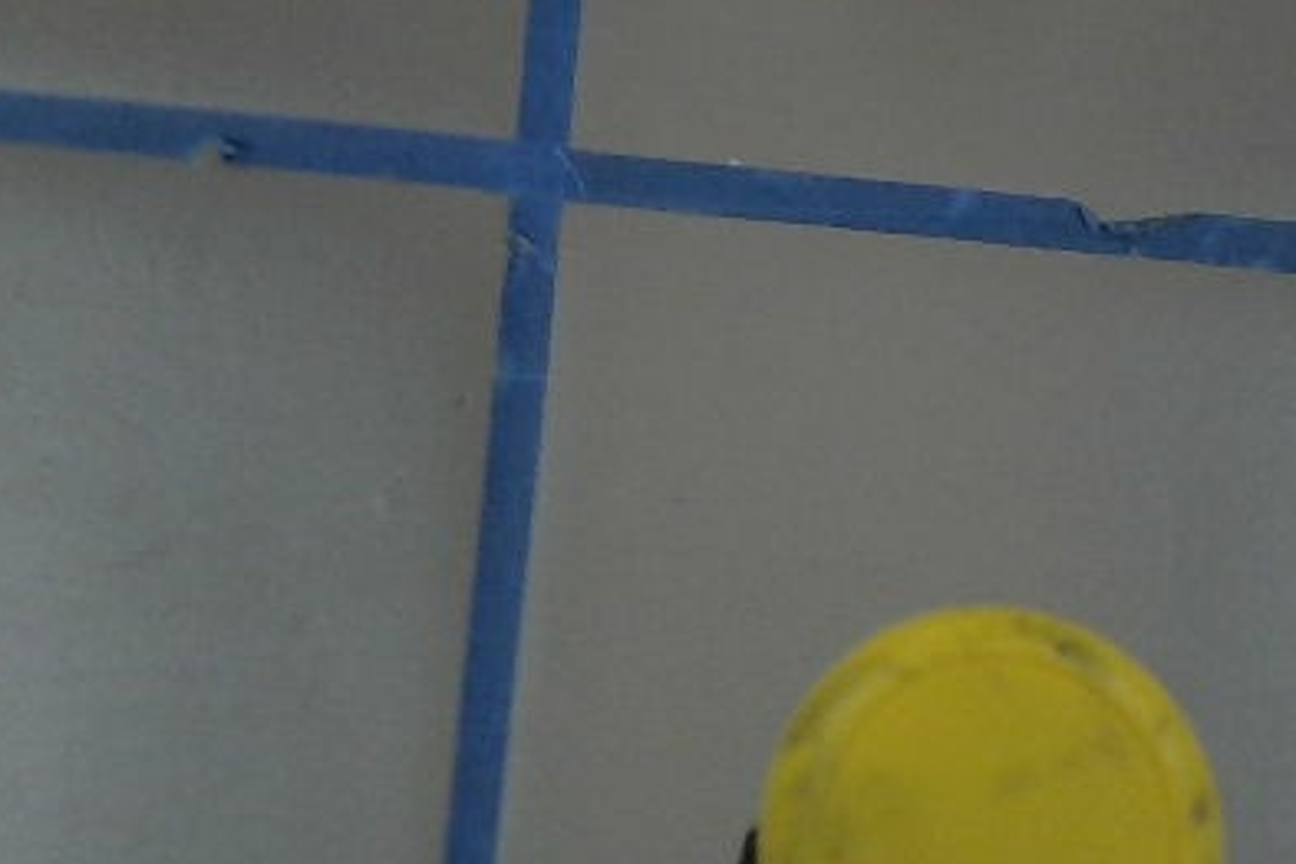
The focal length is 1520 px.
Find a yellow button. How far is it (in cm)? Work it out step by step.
Location: (994, 826)
Endpoints: (760, 850), (1221, 850)
Apparent size = 1221 - 760 = 461 px
True size ≈ 3.9 cm
Depth = focal length * true size / apparent size = 1520 * 3.9 / 461 = 12.9 cm
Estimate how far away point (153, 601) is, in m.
0.29
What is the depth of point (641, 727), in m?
0.30
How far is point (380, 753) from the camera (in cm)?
29.4
